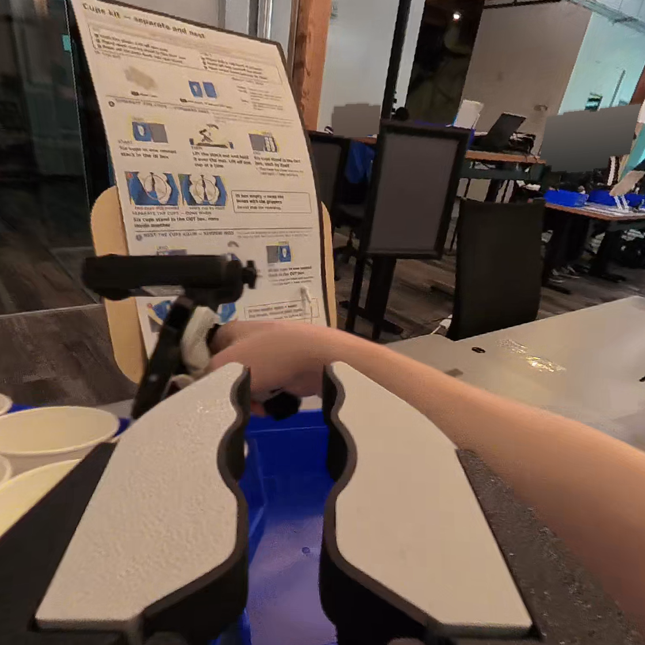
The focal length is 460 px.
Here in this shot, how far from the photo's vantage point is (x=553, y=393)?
99.6 centimetres

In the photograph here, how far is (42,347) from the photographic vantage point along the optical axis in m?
2.269

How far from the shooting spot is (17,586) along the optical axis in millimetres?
58

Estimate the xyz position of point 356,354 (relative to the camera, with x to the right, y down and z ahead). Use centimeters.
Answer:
(2.0, 2.5, 29.7)

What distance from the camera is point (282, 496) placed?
55.4 centimetres

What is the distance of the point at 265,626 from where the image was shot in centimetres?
39.0

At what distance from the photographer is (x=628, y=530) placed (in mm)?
233

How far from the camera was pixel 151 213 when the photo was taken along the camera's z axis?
0.558 m

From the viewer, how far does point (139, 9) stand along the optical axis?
0.619 meters

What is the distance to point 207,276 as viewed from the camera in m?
0.347
